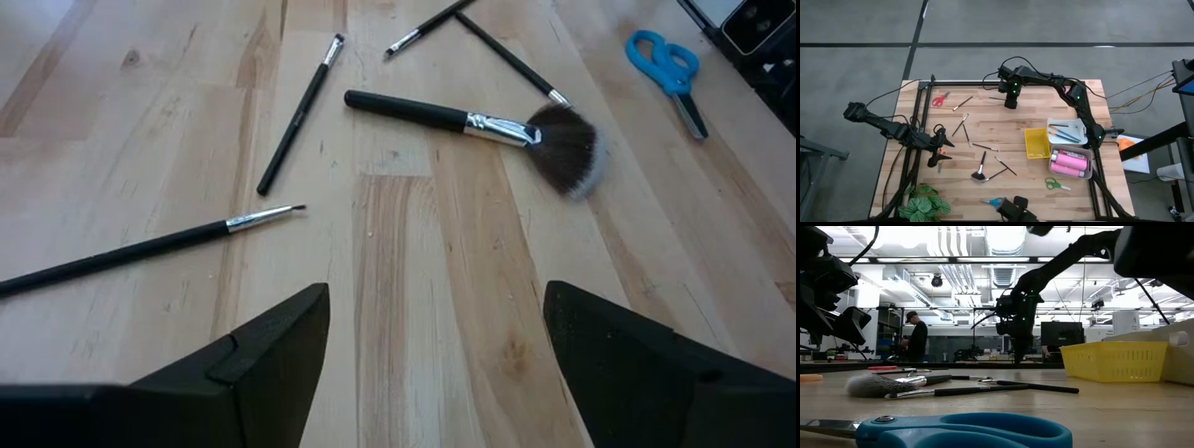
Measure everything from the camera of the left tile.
The gripper should point straight at the fluffy black brush located at (566, 142). How far must it move in each in-plane direction in mm? A rough figure will do. Reply in plain English. Answer: About 81mm right and 24mm up.
From this vantage point, how far off is the fluffy black brush located at (566, 142) in mm? A rough figure will do. Reply in plain English. Answer: Its depth is about 222mm.
